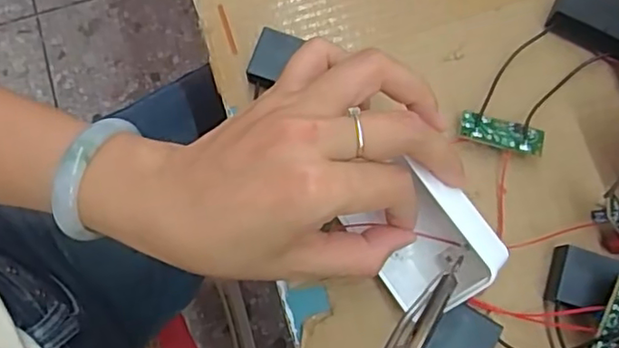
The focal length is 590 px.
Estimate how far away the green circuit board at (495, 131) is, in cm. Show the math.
Opposite edges: (458, 125), (543, 145)
True span ≈ 4.7 cm
Span in pixels = sqrt((543 - 458)^2 + (145 - 125)^2) = 87 px
Depth = focal length * true span / span in pixels = 590 * 4.7 / 87 = 31.9 cm
